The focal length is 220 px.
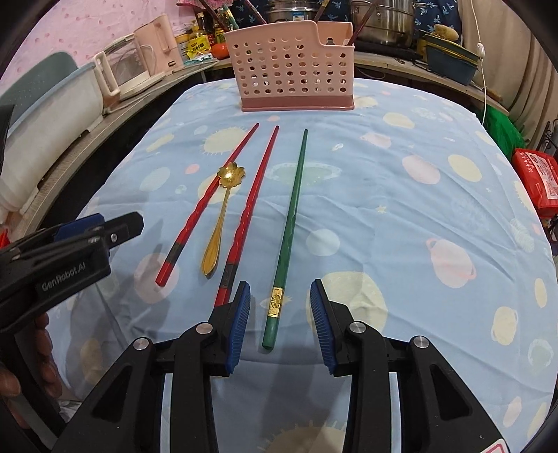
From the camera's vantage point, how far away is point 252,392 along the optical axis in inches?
4.11

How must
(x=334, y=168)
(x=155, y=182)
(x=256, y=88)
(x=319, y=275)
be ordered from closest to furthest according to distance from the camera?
1. (x=319, y=275)
2. (x=334, y=168)
3. (x=155, y=182)
4. (x=256, y=88)

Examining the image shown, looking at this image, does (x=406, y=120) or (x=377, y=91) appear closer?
(x=406, y=120)

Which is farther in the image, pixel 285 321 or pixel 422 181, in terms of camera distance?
pixel 422 181

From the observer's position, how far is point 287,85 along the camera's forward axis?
267 mm

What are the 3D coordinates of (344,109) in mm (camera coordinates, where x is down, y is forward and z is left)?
(-189, 278, -96)

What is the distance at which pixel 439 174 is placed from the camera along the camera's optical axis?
0.183 m

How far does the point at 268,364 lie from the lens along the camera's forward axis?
0.114m

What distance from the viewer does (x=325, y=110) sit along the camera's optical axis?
0.923 ft

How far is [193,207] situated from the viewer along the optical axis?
0.653ft

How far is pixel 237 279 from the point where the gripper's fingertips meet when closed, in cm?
3.8

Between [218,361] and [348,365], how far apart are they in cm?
4.6

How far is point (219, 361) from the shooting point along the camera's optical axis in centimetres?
6.4

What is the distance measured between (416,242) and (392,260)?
29mm

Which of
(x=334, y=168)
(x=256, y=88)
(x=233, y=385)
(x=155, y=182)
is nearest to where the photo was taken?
(x=233, y=385)

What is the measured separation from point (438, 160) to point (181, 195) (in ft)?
0.988

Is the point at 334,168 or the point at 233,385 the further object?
the point at 334,168

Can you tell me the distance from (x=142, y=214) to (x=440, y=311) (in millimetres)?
292

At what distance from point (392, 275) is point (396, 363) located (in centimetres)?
8.2

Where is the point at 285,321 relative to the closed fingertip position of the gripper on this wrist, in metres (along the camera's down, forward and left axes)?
(0.018, -0.001, -0.002)

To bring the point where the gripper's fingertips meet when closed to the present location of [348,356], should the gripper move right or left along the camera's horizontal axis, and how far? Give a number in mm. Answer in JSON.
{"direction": "right", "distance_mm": 23}

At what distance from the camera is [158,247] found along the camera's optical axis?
0.176m

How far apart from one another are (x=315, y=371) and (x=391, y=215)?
13.2cm

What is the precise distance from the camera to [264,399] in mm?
101

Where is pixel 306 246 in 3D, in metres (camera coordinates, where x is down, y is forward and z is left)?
(0.009, 0.158, -0.019)

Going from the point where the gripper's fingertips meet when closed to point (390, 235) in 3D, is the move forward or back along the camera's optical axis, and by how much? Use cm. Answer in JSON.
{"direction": "forward", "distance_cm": 2.3}

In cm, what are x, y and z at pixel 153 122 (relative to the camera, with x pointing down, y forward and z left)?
(-36.9, 55.1, 41.6)
